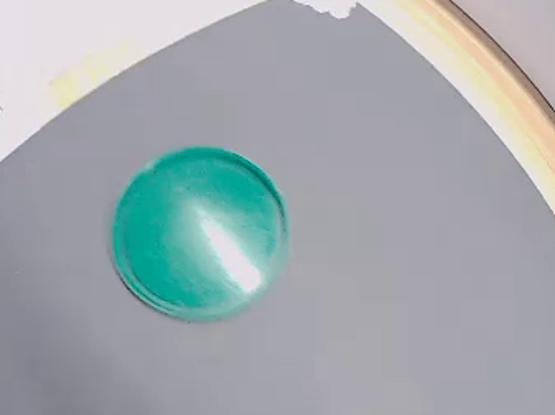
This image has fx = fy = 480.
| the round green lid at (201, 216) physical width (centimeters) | 8.7 |
